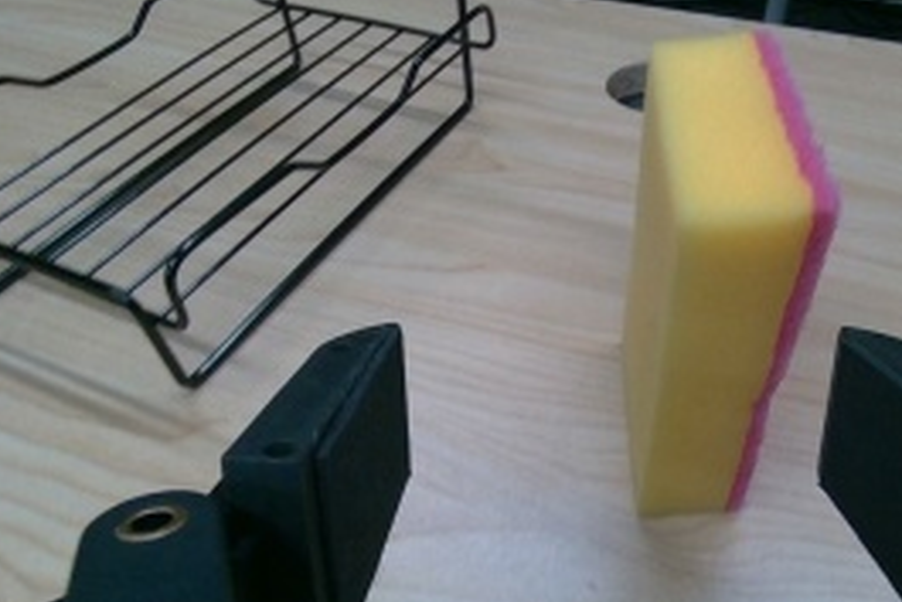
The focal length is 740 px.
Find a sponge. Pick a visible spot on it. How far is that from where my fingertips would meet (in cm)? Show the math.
Where the fingertips would meet: at (615, 396), depth: about 11.2 cm
Sponge: at (723, 266), depth: about 13.9 cm
Ahead = object depth - fingertip depth = 13.9 - 11.2 = 2.7 cm
Right of the fingertips: about 2.2 cm
Down from the fingertips: about -2.3 cm
Distance = sqrt(ahead^2 + right^2 + down^2) = sqrt(2.7^2 + 2.2^2 + (-2.3)^2) = 4.2 cm
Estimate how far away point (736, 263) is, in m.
0.138
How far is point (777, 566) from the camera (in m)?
0.203
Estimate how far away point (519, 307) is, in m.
0.270
